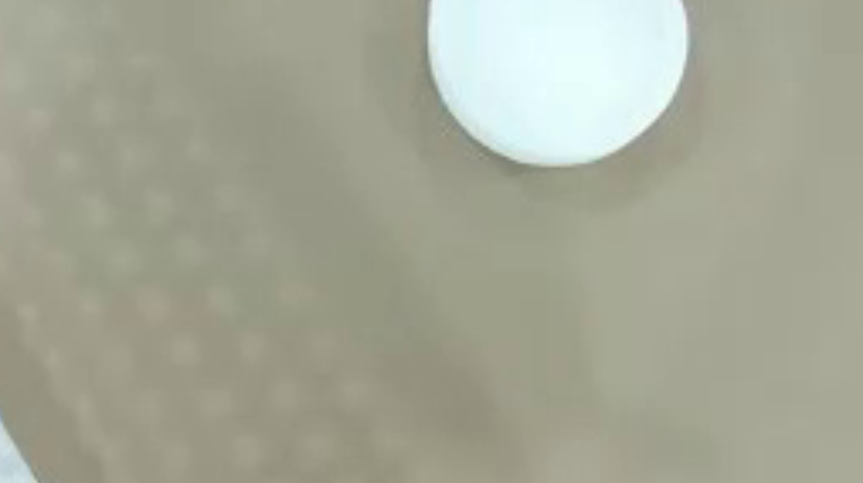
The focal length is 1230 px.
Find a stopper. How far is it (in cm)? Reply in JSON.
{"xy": [555, 39], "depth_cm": 24.7}
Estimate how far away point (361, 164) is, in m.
0.26
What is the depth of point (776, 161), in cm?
24.7
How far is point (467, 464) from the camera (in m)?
0.25
